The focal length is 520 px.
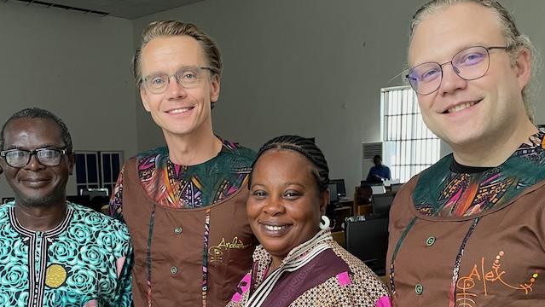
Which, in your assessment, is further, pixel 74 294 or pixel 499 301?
pixel 74 294

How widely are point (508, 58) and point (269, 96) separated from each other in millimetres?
11769

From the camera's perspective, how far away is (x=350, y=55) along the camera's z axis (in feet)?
37.5

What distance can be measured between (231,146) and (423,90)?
34.5 inches

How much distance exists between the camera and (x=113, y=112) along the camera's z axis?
14.9 meters

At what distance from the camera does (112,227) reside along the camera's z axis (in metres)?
1.78

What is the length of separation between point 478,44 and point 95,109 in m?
14.4

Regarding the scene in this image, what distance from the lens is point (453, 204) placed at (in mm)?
1252

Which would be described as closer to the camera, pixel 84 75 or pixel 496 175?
pixel 496 175

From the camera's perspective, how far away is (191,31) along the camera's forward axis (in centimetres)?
179

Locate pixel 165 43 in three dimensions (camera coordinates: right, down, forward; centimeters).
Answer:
(-36, -37, 176)

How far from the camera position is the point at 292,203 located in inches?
54.0

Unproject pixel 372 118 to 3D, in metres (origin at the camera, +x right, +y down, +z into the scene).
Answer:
(2.10, -0.73, 11.13)

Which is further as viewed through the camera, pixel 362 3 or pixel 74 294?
pixel 362 3

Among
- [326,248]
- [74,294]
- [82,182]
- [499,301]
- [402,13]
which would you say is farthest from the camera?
[82,182]

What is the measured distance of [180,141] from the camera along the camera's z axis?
1.81 meters

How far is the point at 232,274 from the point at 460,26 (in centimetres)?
102

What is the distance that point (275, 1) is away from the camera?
12638 mm

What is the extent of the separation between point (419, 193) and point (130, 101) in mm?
14762

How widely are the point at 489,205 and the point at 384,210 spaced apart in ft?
12.9

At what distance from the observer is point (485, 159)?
123 centimetres

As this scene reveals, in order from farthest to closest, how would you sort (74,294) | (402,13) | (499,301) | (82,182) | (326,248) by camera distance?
(82,182)
(402,13)
(74,294)
(326,248)
(499,301)

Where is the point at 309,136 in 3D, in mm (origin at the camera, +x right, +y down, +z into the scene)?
(852, -407, 12278)
